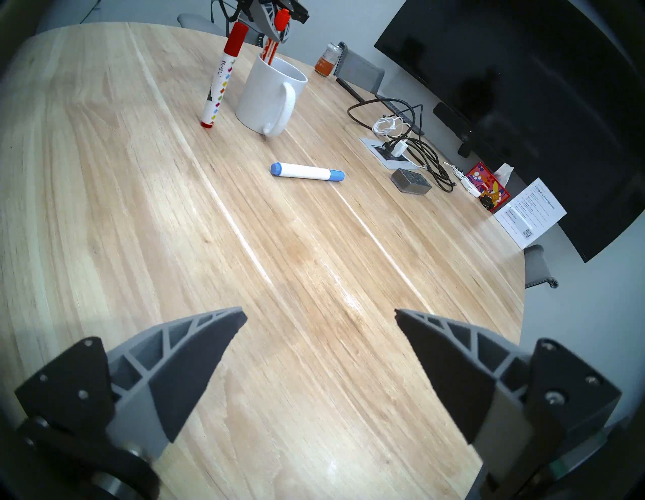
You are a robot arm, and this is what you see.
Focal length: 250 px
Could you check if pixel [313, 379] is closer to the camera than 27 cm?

yep

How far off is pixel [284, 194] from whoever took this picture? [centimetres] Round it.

Estimated at 31 cm.

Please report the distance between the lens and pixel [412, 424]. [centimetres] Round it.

Depth: 21 cm.

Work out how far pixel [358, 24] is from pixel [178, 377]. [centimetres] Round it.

204 cm

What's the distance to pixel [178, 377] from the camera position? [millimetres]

64 mm, roughly.

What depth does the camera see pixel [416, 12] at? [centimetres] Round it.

About 108 cm from the camera.

